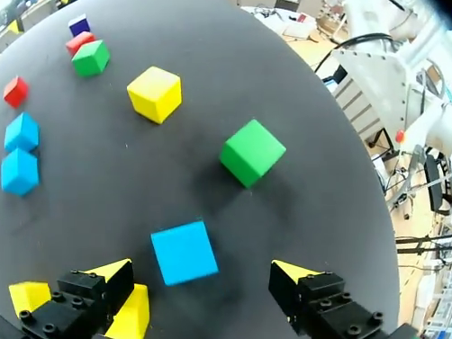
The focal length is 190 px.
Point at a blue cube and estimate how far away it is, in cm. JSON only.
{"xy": [183, 247], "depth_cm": 9.9}
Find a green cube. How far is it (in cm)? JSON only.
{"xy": [250, 153], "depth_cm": 11.1}
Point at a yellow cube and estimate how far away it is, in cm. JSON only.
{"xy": [154, 91], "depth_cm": 11.7}
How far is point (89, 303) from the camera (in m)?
0.061
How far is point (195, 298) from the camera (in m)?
0.120
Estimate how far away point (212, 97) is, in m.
0.154
